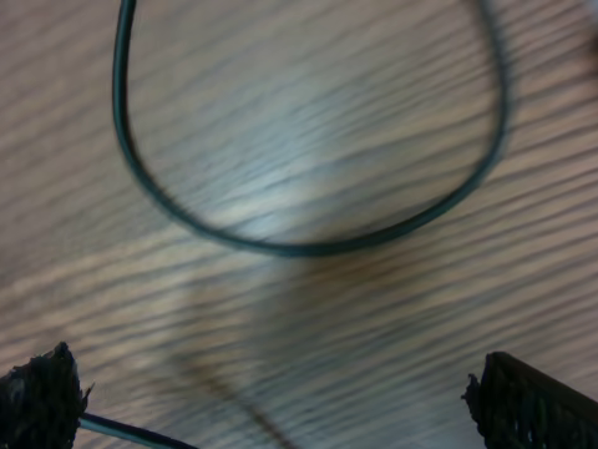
[request] Please report the distance between the lens and the spot at (4, 137). Roughly is fine.
[reply] 162 millimetres
[request] Distance of the spot at (531, 268) from the lens? Roughly is fine.
[reply] 156 millimetres
[request] Say the depth of the spot at (401, 371). Roughly is fine.
[reply] 158 millimetres
[request] what depth is the spot at (444, 196) at
Roughly is fine.
[reply] 157 millimetres
[request] Please report the distance between the lens and the spot at (0, 322). Roughly is fine.
[reply] 163 millimetres
